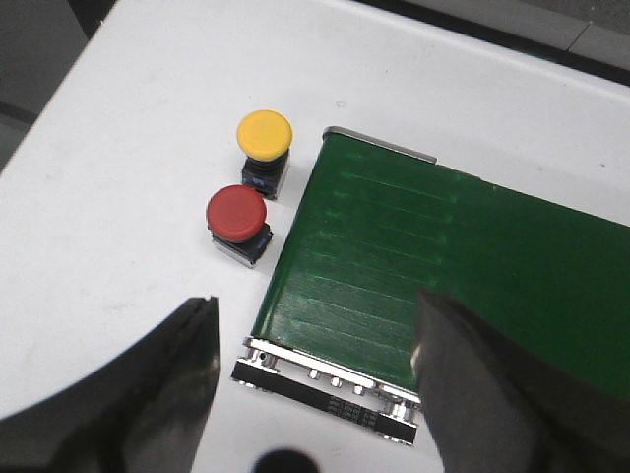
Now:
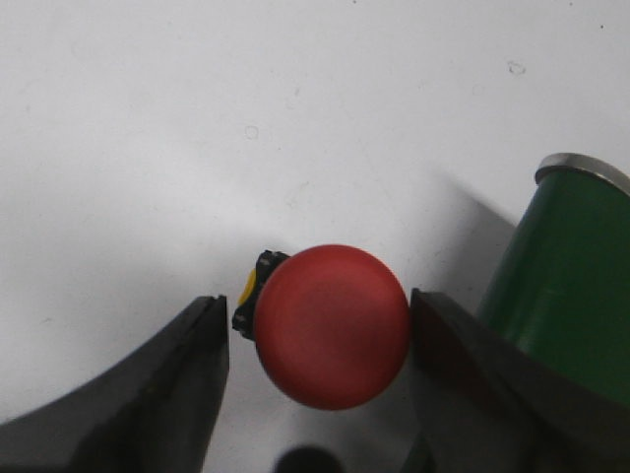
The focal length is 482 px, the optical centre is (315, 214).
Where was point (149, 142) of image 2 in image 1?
[164, 179]
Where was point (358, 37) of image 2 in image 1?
[254, 110]
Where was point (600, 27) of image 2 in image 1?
[386, 69]
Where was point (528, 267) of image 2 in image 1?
[315, 174]
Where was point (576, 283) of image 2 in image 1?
[333, 173]
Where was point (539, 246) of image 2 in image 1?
[318, 165]
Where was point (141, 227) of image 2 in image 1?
[167, 216]
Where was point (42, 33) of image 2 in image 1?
[111, 146]
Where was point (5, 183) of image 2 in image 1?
[106, 210]
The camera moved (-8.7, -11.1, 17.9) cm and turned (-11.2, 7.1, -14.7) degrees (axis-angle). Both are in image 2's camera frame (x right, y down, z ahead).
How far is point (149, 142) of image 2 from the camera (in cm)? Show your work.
In image 1: (164, 179)
Lens distortion: small
Corrected for the turn = (164, 179) rotated by (11.2, -7.1, 14.7) degrees = (116, 29)
Parallax in y = 29 - 142 = -113 px
Pixels from centre = 29 - 214 = -185 px
Depth = (focal length * move down - pixels from centre * move ahead) / parallax = (482 * (-11.1) - (-185) * 17.9) / (-113) = (-5350.2 - (-3311.5)) / (-113) = -2038.7 / (-113) = 18.0 cm
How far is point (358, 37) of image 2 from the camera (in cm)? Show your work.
In image 1: (254, 110)
Lens distortion: small
Corrected for the turn = (254, 110) rotated by (11.2, -7.1, 14.7) degrees = (230, -18)
Parallax in x = 230 - 358 = -128 px
Pixels from centre = 230 - 315 = -85 px
Depth = (focal length * move right - pixels from centre * move ahead) / parallax = (482 * (-8.7) - (-85) * 17.9) / (-128) = (-4193.4 - (-1521.5)) / (-128) = -2671.9 / (-128) = 20.9 cm
